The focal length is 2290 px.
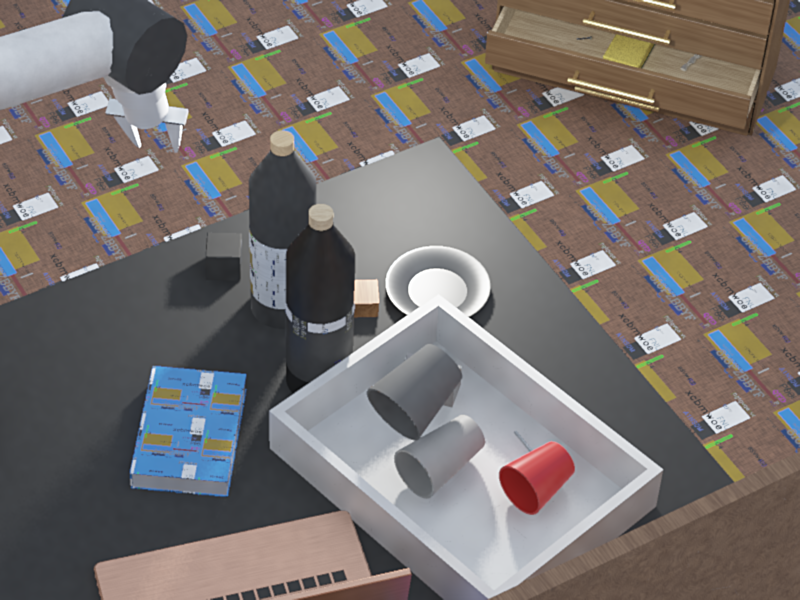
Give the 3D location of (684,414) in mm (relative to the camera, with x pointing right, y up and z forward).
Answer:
(498, -200, 4011)

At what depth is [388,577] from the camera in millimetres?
2568

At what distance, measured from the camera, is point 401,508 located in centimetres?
289.1

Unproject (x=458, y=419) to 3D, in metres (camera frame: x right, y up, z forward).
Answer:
(0.074, -0.152, 2.916)

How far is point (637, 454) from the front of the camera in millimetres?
2871

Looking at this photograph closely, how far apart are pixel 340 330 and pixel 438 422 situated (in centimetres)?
18.9

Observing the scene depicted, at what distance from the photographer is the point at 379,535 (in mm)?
2845

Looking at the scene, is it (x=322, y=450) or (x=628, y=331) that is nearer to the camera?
(x=322, y=450)

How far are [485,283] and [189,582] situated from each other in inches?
24.82

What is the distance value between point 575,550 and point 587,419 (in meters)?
0.190

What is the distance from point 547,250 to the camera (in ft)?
14.010

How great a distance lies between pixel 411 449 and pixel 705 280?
1488 millimetres

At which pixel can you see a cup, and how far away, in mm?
(415, 391), 2854 mm

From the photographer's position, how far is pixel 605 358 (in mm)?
3078

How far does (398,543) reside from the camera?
281.7cm

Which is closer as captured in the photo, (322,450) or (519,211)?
(322,450)

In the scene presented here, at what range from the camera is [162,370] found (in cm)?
299.7

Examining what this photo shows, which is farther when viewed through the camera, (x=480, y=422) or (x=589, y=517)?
(x=480, y=422)
